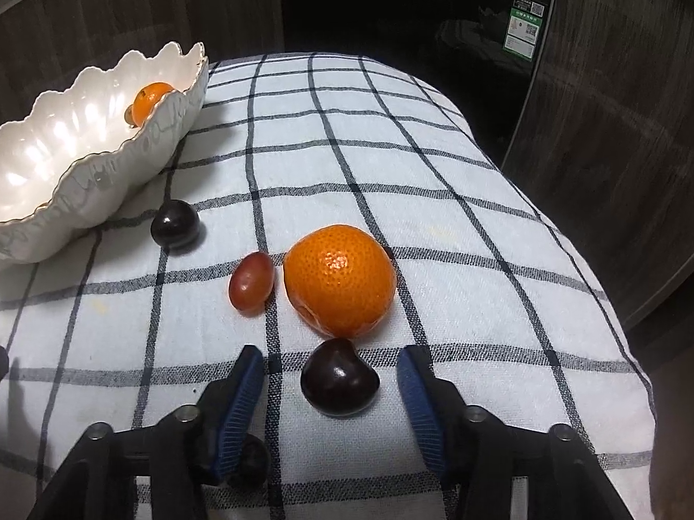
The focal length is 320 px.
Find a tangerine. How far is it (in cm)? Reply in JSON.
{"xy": [341, 279], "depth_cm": 10.8}
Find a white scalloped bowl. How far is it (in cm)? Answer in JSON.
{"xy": [75, 150], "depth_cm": 24.3}
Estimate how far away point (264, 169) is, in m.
0.204
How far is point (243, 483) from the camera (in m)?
0.089
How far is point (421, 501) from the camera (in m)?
0.089
